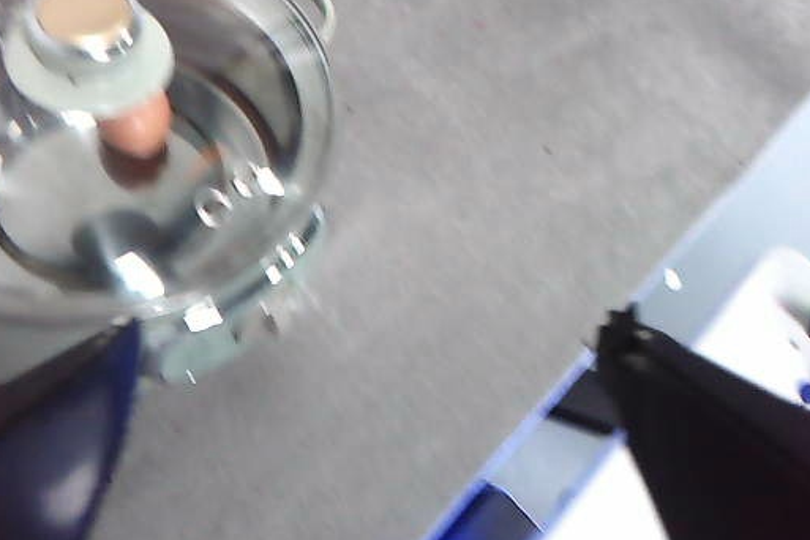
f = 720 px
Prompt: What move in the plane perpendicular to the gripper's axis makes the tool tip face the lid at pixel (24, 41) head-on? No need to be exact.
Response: 15 cm to the left and 2 cm up

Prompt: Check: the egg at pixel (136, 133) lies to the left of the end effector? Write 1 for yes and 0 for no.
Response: 1

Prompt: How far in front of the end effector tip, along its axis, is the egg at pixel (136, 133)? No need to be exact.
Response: 24 cm

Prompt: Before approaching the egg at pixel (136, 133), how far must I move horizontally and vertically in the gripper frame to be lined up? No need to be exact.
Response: 12 cm to the left and 3 cm down

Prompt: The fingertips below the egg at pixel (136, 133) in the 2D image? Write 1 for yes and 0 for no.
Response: 1

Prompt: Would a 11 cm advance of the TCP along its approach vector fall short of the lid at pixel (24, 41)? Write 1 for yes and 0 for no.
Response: 1

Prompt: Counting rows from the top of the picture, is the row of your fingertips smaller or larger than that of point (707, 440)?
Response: smaller

